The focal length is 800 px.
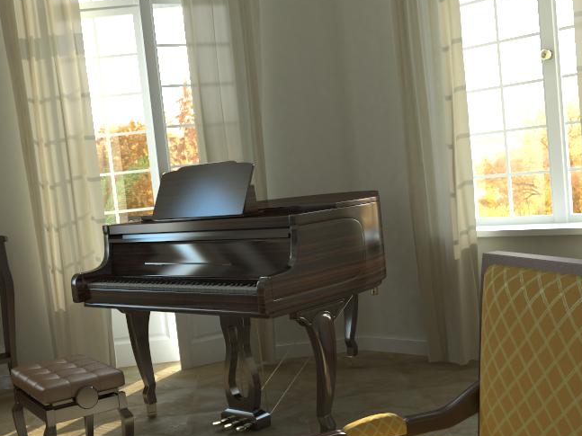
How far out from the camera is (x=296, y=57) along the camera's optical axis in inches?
226

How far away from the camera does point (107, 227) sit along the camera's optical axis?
4.53 meters

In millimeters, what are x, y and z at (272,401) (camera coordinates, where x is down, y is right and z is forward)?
(1100, -113, 4744)

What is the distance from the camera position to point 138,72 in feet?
19.7

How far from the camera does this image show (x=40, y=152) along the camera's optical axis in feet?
18.1

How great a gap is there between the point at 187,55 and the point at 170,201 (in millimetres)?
1632

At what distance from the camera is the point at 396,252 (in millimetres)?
5594

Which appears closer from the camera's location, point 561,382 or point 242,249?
point 561,382

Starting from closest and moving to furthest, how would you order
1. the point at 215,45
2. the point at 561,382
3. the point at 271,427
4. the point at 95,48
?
the point at 561,382, the point at 271,427, the point at 215,45, the point at 95,48

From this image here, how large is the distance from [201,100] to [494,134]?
1989mm

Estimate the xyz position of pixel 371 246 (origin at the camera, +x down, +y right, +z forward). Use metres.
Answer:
(0.14, 0.40, 3.97)

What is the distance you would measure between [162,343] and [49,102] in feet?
6.47

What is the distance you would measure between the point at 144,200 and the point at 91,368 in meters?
2.62

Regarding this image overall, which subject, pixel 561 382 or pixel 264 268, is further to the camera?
pixel 264 268

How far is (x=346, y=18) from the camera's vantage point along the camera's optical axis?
18.6 ft

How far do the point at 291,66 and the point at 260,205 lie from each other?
5.42ft

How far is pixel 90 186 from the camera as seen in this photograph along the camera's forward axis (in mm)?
5553

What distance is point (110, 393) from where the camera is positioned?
3568 millimetres

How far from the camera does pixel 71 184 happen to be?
554cm

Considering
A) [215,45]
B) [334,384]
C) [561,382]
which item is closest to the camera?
[561,382]

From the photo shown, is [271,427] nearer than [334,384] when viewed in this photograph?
No

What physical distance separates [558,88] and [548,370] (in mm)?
3667

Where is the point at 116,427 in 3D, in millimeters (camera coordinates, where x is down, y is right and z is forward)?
(1201, -1000, 4527)
